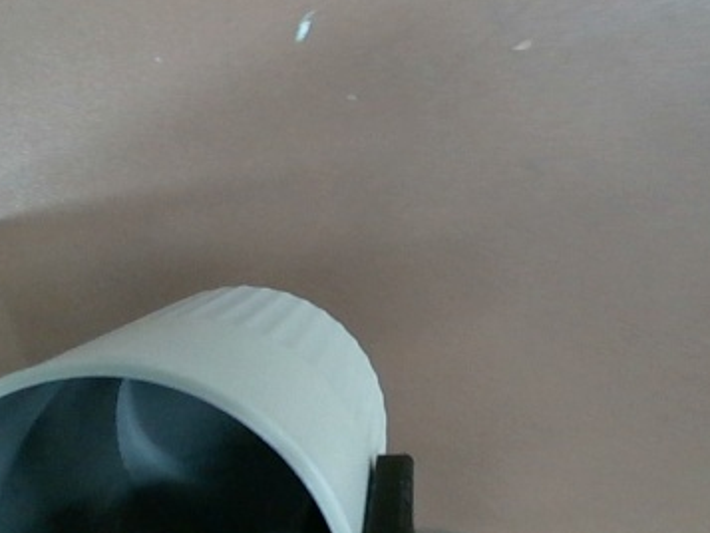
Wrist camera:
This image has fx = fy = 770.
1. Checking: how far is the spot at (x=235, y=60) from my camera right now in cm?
25.6 cm
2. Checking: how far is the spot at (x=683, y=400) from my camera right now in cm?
26.0 cm
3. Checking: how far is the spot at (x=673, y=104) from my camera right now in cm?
24.2 cm
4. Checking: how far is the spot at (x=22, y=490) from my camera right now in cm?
17.4 cm
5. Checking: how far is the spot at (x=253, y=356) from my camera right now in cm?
14.7 cm
